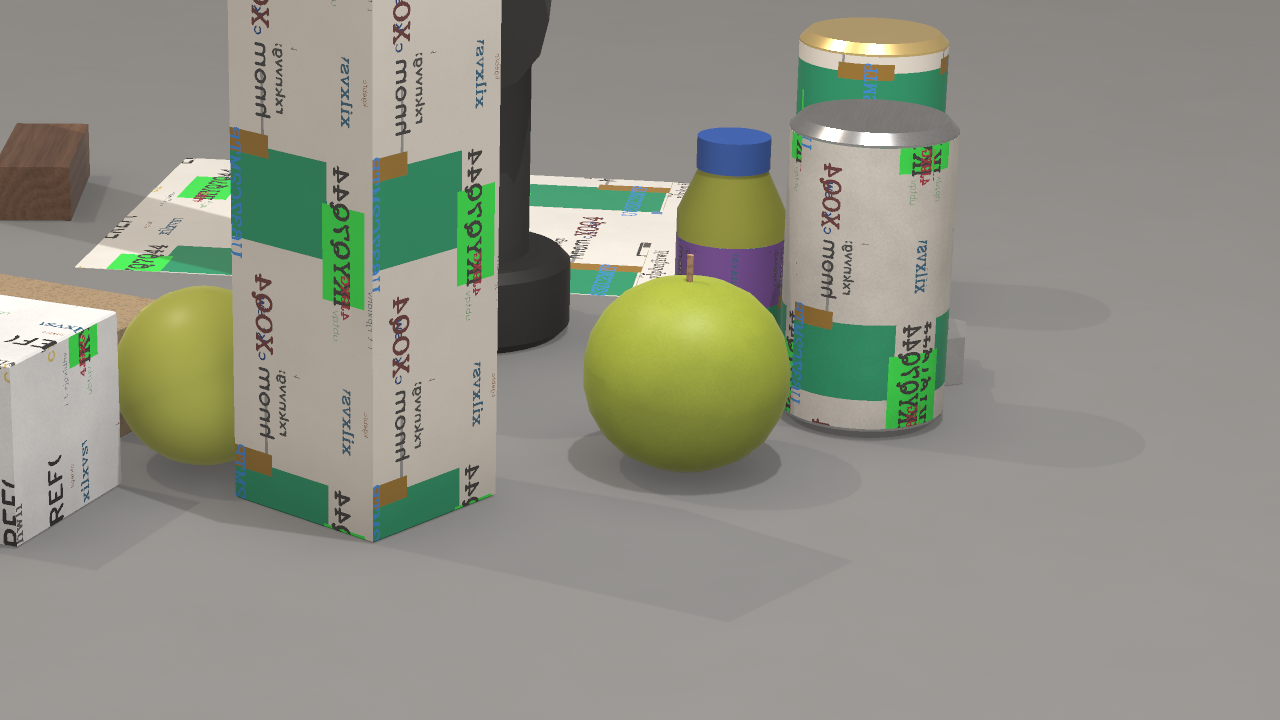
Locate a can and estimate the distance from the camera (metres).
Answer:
(868, 265), 1.132 metres

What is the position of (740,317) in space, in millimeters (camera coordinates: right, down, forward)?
(37, -16, 1087)

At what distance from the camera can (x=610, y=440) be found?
110.5 centimetres

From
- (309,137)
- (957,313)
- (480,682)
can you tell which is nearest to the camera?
(480,682)

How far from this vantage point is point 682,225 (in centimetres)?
119.9

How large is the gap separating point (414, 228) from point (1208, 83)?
2.924ft

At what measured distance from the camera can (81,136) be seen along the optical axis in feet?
4.851

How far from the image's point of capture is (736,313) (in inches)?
42.82

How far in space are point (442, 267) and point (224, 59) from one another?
2.580 feet

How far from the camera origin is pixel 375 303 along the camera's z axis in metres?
1.011

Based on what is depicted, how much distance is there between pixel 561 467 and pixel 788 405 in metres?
0.105

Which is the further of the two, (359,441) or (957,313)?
(957,313)

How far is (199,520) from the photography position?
3.457 feet

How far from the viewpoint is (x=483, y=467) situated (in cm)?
107.6

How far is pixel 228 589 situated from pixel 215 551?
35 millimetres

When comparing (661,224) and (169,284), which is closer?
(169,284)

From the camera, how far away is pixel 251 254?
1.042 meters

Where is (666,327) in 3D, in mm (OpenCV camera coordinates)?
(10, -12, 1080)
